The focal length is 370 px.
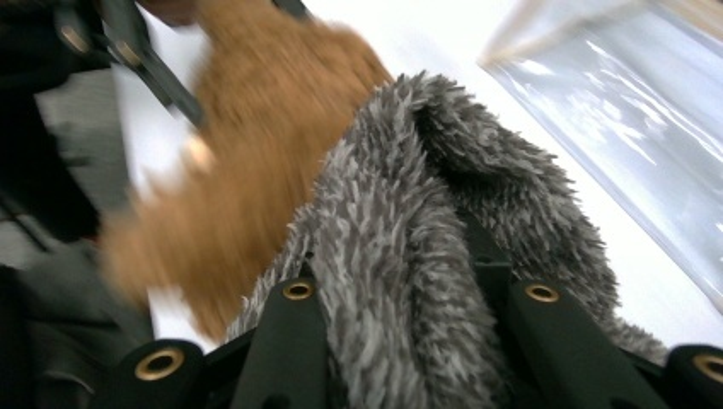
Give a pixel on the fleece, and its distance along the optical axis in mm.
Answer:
(427, 188), 84 mm

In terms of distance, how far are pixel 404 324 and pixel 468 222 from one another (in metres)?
0.037

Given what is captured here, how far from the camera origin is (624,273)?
0.732 ft

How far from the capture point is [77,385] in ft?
0.871

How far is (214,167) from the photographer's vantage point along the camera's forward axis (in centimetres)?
15.7

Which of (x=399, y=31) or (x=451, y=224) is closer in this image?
(x=451, y=224)

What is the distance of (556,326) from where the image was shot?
0.061m

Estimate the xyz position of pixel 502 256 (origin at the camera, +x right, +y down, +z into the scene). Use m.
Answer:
(0.030, 0.011, 0.078)

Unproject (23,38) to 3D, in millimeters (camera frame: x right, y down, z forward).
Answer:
(-297, -146, 325)

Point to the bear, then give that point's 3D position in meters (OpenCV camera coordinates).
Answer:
[246,171], at (-0.047, -0.014, 0.153)

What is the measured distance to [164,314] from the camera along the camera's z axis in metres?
0.228

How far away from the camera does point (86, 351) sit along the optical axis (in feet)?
1.005

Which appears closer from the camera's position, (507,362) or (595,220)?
(507,362)

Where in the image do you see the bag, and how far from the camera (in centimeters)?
[631,120], 28.4 centimeters

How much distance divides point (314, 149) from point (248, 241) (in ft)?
0.156

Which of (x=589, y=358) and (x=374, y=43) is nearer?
(x=589, y=358)

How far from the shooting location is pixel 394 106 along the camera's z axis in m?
0.085

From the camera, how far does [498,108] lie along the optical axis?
30.0cm

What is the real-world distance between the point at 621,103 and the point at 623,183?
8.1 centimetres

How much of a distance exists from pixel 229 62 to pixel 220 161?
0.186ft
